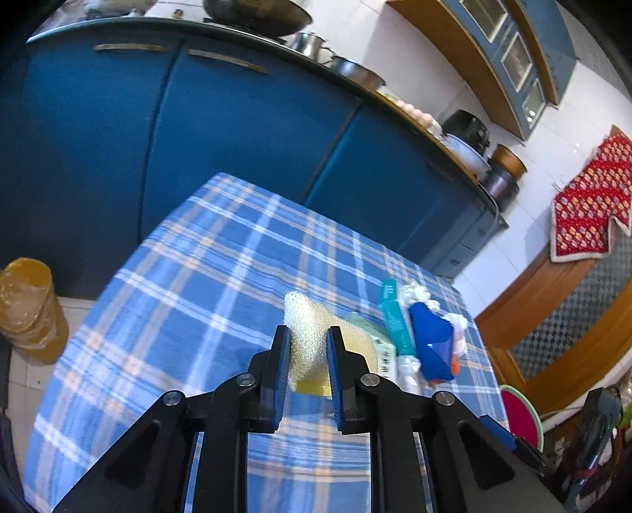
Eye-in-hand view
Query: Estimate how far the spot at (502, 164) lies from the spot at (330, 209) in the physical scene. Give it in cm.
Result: about 106 cm
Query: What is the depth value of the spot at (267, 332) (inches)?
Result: about 8 in
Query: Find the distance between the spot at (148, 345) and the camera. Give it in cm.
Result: about 15 cm
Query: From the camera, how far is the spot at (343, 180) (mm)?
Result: about 579 mm
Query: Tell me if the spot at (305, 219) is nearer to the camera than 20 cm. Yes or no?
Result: no
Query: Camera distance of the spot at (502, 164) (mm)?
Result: about 891 mm
